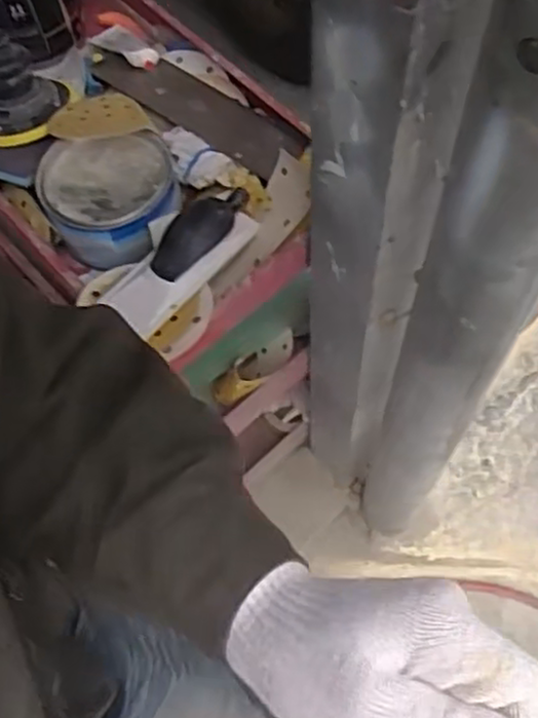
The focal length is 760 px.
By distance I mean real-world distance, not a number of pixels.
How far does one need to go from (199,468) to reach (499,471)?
127.8cm

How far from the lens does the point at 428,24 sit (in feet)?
1.54

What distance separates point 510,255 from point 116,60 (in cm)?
64.0

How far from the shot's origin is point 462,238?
577 mm

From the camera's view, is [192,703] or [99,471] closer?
[99,471]

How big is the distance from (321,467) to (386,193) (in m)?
0.93

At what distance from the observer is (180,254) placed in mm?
811

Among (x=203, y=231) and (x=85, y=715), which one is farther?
(x=203, y=231)

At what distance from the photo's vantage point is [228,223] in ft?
2.71

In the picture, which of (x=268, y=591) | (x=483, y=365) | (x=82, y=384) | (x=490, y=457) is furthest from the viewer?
(x=490, y=457)

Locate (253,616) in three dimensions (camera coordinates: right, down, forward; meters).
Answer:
(-0.006, 0.106, 0.316)

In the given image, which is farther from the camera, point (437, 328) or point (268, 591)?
point (437, 328)

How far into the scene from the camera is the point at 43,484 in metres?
0.38

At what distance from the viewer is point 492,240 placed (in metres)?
0.55

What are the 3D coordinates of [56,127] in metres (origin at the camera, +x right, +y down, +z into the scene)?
(-0.250, -0.273, 0.889)

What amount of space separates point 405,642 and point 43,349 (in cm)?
23.5

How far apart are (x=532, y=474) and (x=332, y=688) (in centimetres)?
134.3

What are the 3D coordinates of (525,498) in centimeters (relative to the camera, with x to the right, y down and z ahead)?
(50.5, 27.4, 148.6)

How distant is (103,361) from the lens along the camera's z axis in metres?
0.42

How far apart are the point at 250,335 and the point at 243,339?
0.038 ft

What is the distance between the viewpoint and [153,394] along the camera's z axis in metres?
0.41

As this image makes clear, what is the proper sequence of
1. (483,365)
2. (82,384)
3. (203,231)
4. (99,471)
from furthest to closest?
(203,231) > (483,365) > (82,384) > (99,471)

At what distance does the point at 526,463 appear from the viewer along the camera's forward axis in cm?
152.9
